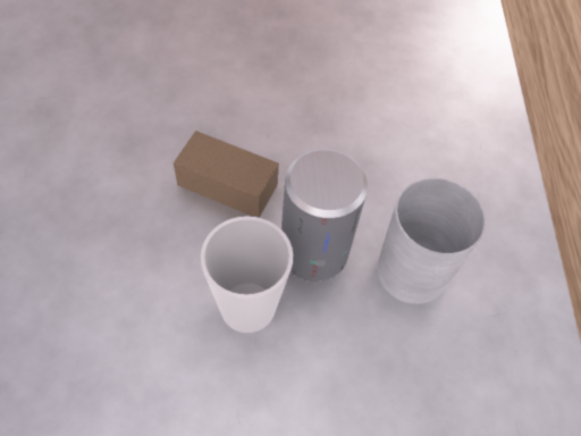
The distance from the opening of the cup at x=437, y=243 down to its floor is 97 millimeters.
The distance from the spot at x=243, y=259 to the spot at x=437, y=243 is 189 millimeters.
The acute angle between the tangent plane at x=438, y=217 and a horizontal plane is 88°.
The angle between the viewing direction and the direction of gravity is 32°.
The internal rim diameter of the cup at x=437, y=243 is 70 millimeters.
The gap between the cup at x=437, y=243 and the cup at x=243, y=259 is 88 millimeters.
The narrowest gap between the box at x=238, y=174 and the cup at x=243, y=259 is 64 millimeters.
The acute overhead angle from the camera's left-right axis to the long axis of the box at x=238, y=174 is 24°.
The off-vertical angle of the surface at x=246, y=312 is 6°.
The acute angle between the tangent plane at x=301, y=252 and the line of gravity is 0°.
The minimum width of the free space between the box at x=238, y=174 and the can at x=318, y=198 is 31 millimeters.
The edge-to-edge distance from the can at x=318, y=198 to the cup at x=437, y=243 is 26 millimeters.
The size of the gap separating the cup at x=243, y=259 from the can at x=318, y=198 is 15 millimeters.
